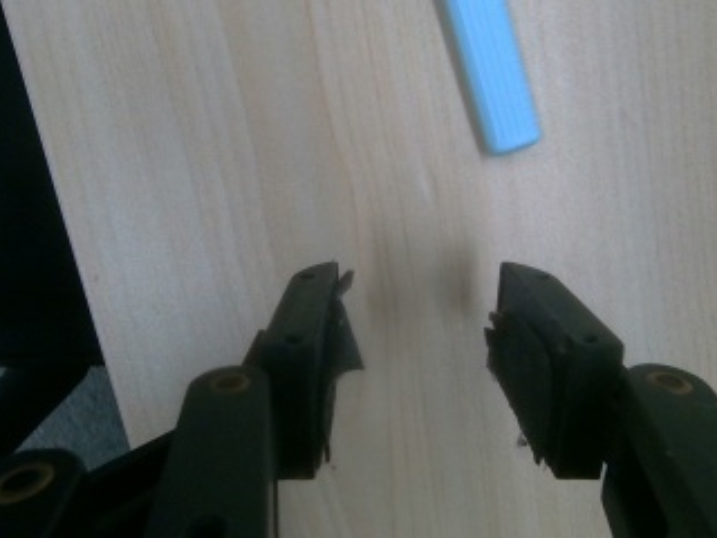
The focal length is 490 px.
Q1. What distance separates the spot at pixel (184,149) from the camera?
Options: 127 mm | 63 mm
A1. 127 mm

Q2. What depth does the camera see the spot at pixel (34,99) at?
Options: 125 mm | 260 mm
A2. 125 mm

Q3. What's the depth of the spot at pixel (314,108) in this frame?
Options: 258 mm | 123 mm | 543 mm | 1144 mm
A3. 123 mm

Q4. Let me know the depth of the spot at pixel (128,272).
Options: 83 mm | 135 mm
A4. 135 mm

Q5. distance from camera to the spot at pixel (451,41)?
Options: 77 mm | 117 mm
A5. 117 mm

Q6. Tell me the distance from the viewpoint to the spot at pixel (225,63).
Options: 57 mm | 121 mm
A6. 121 mm

Q7. Quick check: how far is the spot at pixel (225,63) from the spot at pixel (184,149)?
Options: 39 mm | 24 mm
A7. 24 mm

